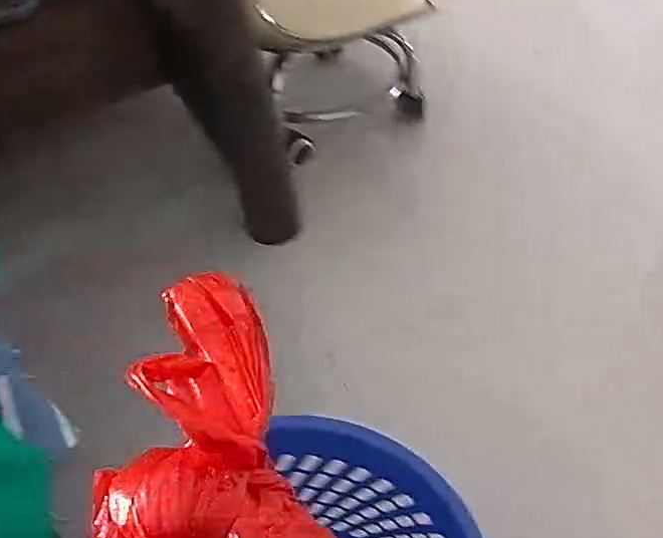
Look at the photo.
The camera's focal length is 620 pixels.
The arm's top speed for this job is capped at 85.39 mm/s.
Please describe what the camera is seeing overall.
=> A knotted red plastic bag is in the foreground, next to a blue basket with a lattice of holes. Behind them are a dark furniture leg and the base of a chair on casters. Some green and pale blue items are partly visible at the left edge.
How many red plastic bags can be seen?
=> One red bag
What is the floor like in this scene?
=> The floor is a plain, smooth, light grey surface.
I need to know which of the blue basket at [397, 521] and point [622, 131] is farther from the camera.
=> point [622, 131]
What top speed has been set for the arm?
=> The arm's top speed is set at 85.39 mm/s.
